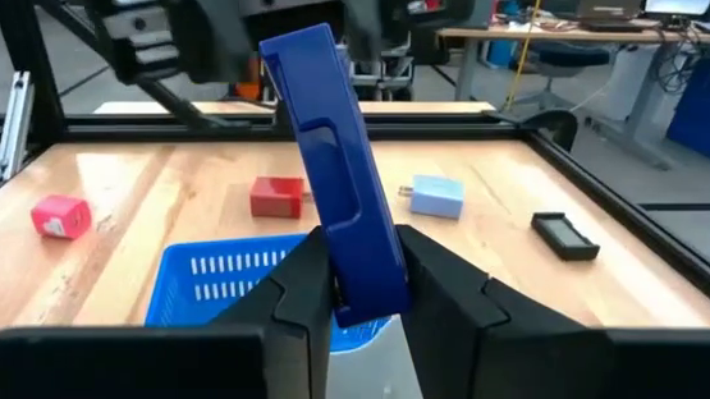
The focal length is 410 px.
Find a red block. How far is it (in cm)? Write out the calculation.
Location: (59, 214)
Edges: (60, 196), (60, 237)
Apparent size = 237 − 196 = 41 px
True size ≈ 4.0 cm
Depth = focal length × true size ÷ apparent size = 410 × 4.0 ÷ 41 = 40.0 cm
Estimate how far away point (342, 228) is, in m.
0.085
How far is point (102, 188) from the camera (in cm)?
48.9
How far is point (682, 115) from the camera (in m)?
2.639
